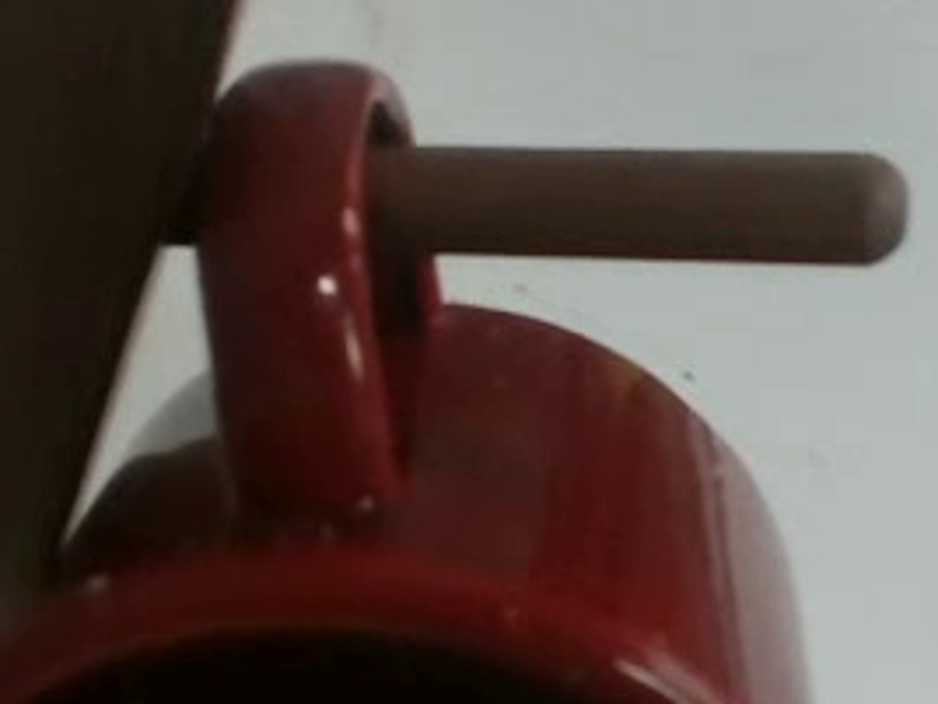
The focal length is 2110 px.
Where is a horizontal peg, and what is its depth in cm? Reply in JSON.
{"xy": [635, 201], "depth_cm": 17.4}
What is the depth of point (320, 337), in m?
0.161
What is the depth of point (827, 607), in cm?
52.6
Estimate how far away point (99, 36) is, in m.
0.151
